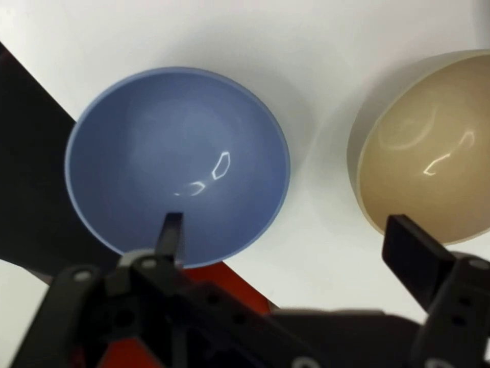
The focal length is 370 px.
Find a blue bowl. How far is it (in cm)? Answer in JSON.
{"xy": [174, 148], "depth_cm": 31.4}
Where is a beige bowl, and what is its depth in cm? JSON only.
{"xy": [459, 143], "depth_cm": 31.3}
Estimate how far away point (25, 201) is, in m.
0.665
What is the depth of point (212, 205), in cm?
31.9
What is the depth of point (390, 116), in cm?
30.5
